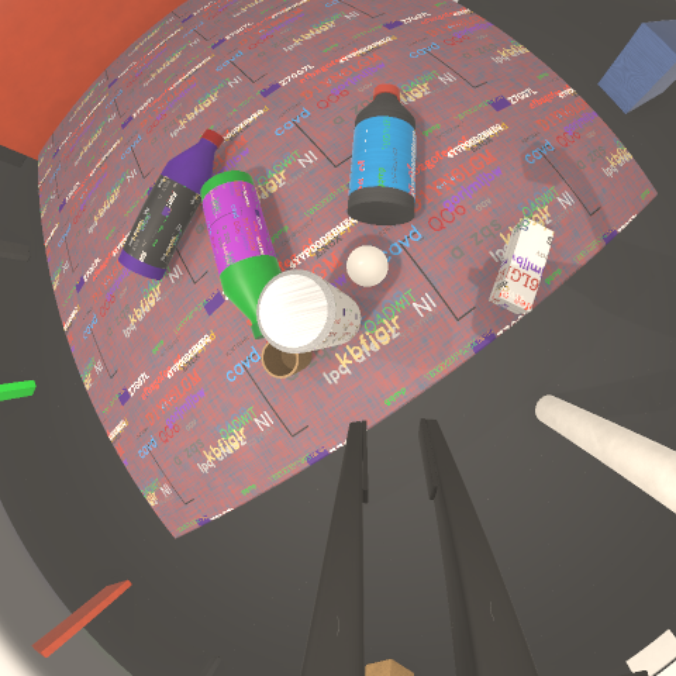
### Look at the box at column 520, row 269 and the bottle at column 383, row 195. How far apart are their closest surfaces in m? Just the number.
0.100

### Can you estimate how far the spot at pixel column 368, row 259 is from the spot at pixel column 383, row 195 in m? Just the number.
0.060

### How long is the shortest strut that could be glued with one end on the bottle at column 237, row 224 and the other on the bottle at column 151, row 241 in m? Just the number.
0.014

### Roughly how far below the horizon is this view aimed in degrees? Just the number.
79

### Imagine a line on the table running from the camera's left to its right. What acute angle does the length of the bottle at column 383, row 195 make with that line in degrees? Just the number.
87

